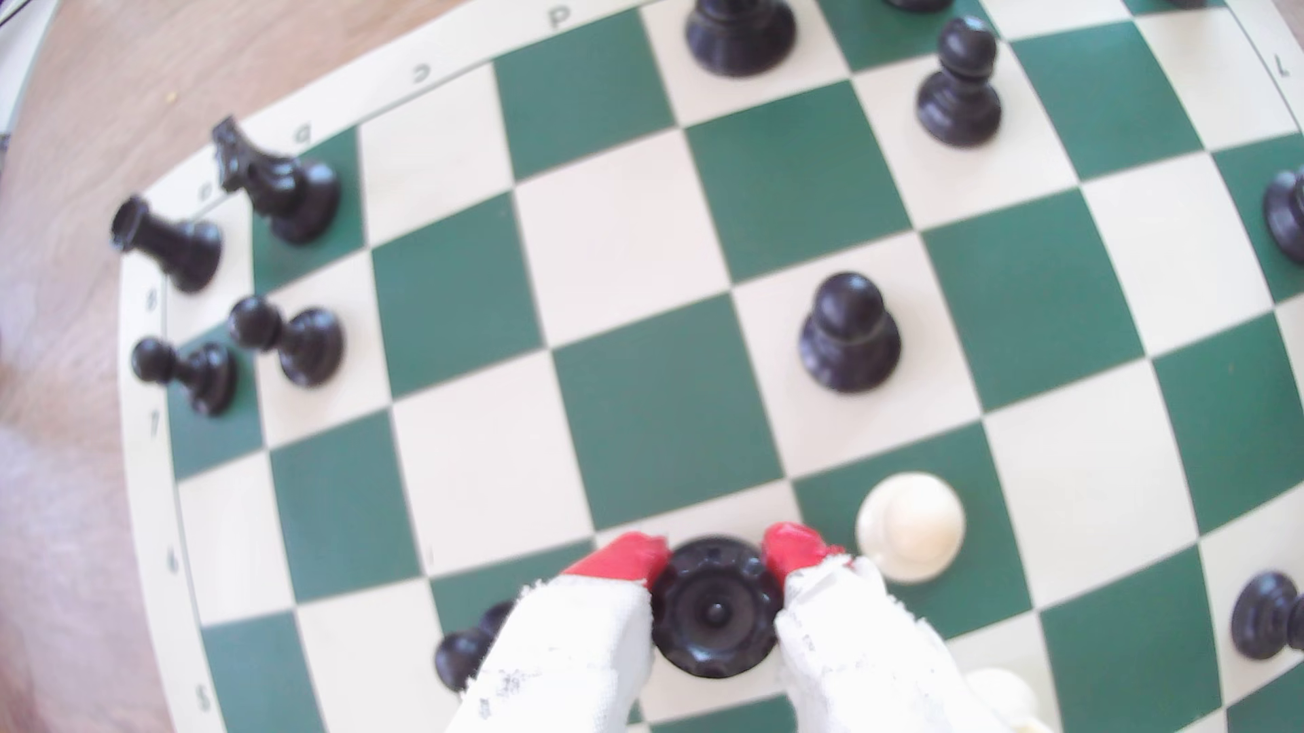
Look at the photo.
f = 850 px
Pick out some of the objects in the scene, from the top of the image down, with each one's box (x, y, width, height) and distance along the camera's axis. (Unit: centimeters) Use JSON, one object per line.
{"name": "green white chessboard", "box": [119, 0, 1185, 733], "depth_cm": 16.7}
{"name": "black chess piece", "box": [917, 16, 85, 131], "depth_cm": 14.9}
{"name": "black chess piece", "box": [213, 117, 127, 127], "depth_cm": 17.5}
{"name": "black chess piece", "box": [111, 195, 112, 98], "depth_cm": 18.2}
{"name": "black chess piece", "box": [799, 272, 103, 121], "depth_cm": 13.0}
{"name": "black chess piece", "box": [228, 296, 116, 91], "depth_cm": 16.9}
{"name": "black chess piece", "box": [131, 337, 107, 80], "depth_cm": 17.7}
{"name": "white chess pawn", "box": [856, 472, 110, 111], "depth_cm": 12.1}
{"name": "black chess piece", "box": [1231, 571, 73, 89], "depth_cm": 11.4}
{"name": "black chess pawn", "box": [434, 600, 81, 93], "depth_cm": 12.7}

